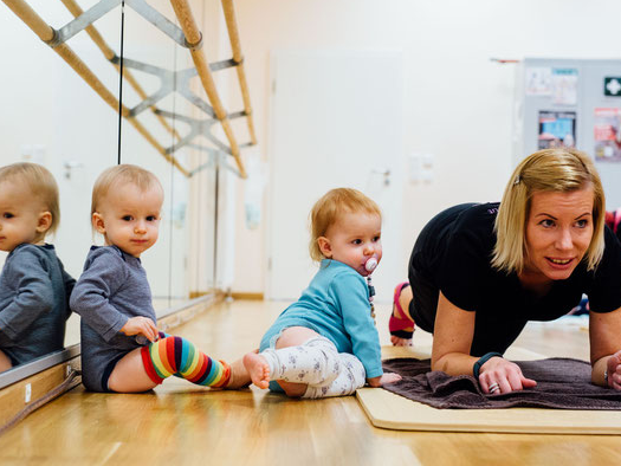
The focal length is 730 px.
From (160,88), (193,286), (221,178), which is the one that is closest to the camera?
(160,88)

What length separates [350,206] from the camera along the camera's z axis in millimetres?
1561

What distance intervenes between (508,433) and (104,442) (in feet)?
1.99

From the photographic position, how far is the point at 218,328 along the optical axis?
2.86m

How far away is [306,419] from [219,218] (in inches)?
147

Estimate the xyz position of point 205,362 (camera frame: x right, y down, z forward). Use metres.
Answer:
(-0.21, 0.25, 1.42)

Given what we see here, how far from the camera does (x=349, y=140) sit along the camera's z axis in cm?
556

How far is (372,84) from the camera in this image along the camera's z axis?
556cm

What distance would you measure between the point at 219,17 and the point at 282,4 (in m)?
0.80

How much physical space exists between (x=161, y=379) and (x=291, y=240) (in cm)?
412

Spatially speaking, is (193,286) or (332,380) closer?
(332,380)

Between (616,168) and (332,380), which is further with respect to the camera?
(616,168)

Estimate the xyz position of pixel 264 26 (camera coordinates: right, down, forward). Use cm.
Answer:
(-35, -156, 555)

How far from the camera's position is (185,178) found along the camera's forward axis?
3530 millimetres

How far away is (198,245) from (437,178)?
7.23 ft

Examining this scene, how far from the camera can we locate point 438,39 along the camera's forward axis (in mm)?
5569

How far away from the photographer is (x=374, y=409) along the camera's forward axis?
124 centimetres

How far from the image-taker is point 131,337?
1408 millimetres

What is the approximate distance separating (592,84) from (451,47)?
1.06 m

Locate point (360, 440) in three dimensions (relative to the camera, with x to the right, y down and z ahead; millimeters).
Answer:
(73, 304, 1079)

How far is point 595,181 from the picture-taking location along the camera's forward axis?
1417 mm

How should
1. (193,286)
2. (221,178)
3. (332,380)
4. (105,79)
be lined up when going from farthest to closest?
(221,178)
(193,286)
(105,79)
(332,380)

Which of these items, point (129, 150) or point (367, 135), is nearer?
point (129, 150)
